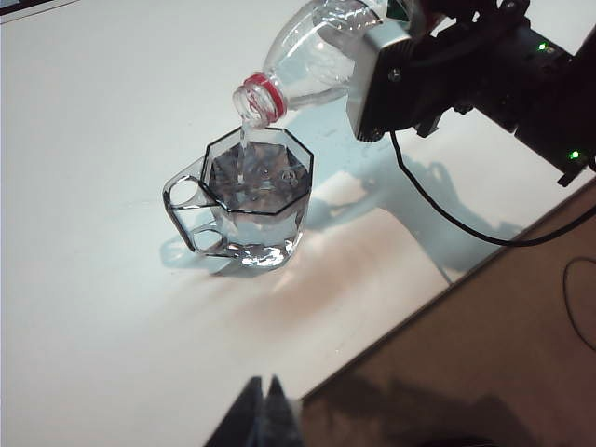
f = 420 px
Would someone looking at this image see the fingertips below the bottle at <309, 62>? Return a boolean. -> true
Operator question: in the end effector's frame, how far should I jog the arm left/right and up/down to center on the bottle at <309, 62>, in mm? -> 9 right; 39 up
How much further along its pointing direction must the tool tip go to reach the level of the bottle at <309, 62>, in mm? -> 220
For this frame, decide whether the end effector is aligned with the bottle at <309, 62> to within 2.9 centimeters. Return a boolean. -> false
